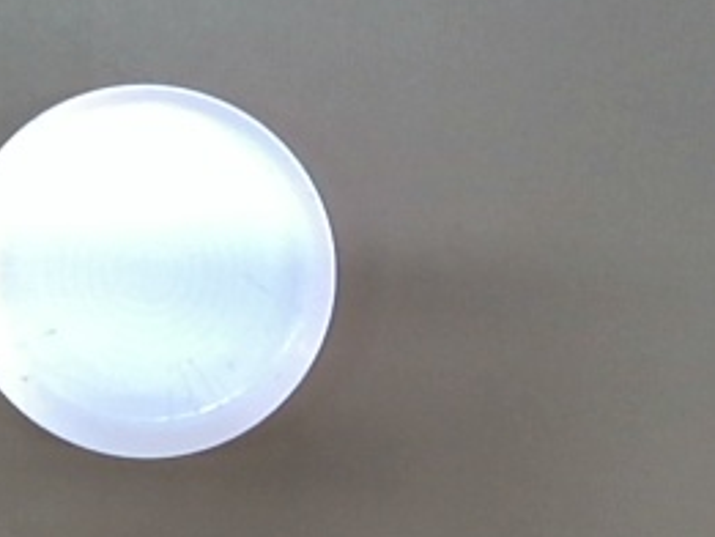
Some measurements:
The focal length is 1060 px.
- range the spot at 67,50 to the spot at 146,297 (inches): 5.0
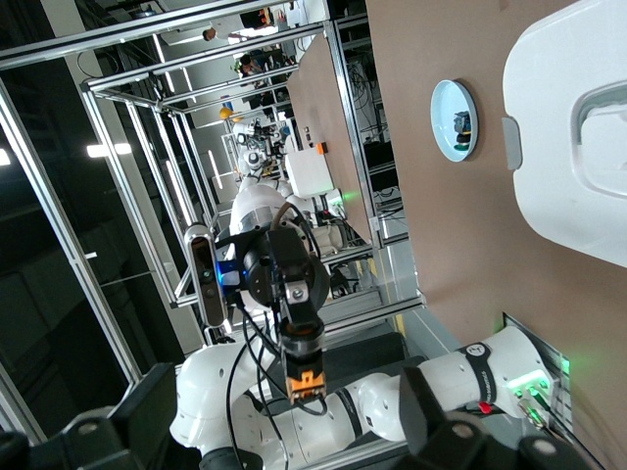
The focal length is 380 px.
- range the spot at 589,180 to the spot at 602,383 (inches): 18.4
